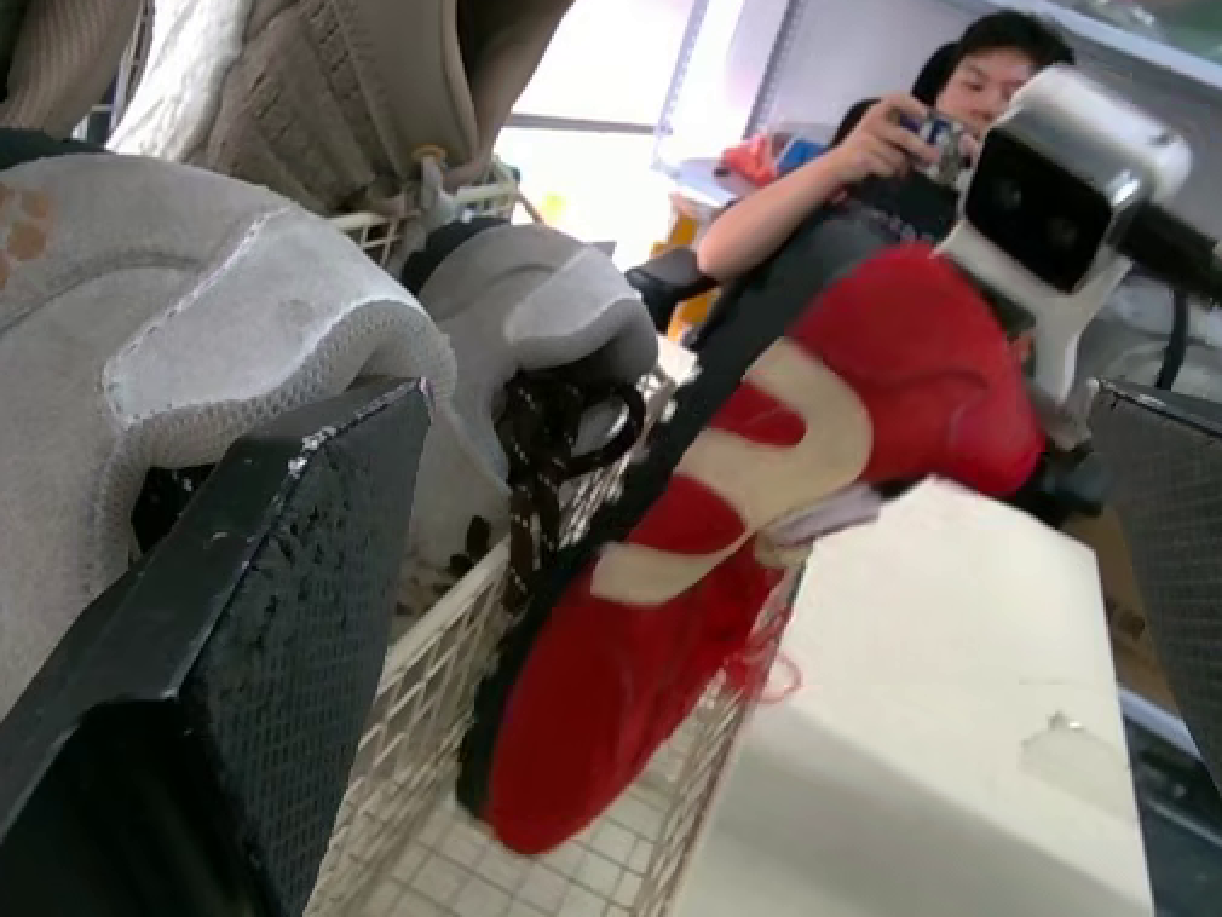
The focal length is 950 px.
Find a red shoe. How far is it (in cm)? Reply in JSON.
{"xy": [891, 385], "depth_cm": 18.5}
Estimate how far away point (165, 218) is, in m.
0.116
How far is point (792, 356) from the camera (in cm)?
19.0
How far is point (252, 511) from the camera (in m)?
0.067
